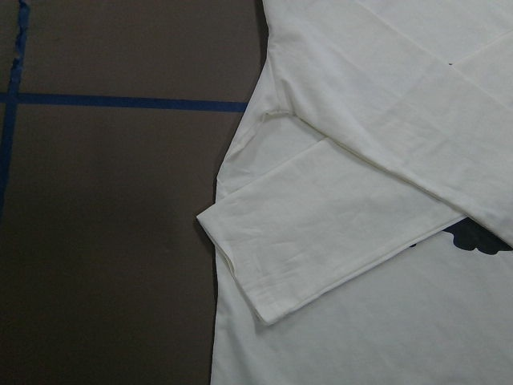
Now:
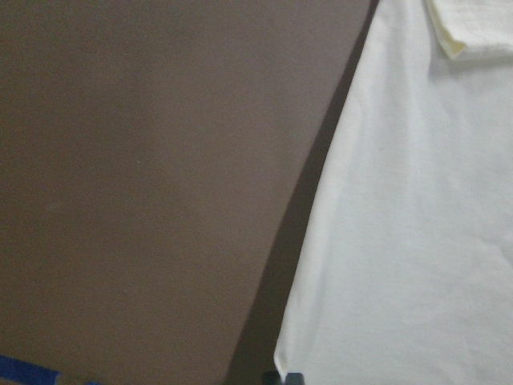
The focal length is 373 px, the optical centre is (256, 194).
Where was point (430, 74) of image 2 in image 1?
[257, 332]
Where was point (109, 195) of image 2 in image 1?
out of view
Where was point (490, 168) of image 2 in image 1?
[304, 374]
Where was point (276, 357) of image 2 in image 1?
out of view
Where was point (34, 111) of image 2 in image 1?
out of view
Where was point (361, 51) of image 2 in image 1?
[216, 332]
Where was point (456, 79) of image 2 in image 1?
[272, 328]
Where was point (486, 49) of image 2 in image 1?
[282, 309]
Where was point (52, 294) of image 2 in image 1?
out of view
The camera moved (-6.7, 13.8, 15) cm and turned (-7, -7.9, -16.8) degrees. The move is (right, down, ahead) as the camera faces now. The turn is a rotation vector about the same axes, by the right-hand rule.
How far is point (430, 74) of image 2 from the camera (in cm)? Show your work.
Match in image 1: (257, 332)
Lens distortion: small
With the camera's turn undone = (257, 332) rotated by (7, 7.9, 16.8) degrees = (275, 285)
Disparity in y = 285 − 74 = 211 px
Pixels from centre = 285 − 194 = 91 px
Depth = (focal length × move down − pixels from centre × move ahead) ÷ disparity = (373 × 13.8 − 91 × 15) ÷ 211 = (5147.4 − 1365) ÷ 211 = 3782.4 ÷ 211 = 17.9 cm
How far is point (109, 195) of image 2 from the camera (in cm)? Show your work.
Match in image 1: out of view, so can't triangulate
Depth by eye ≈ 17.3 cm
